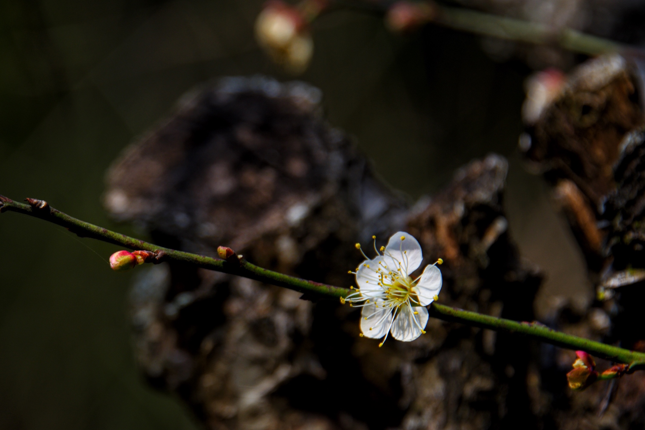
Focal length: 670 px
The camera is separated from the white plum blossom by 14 cm.
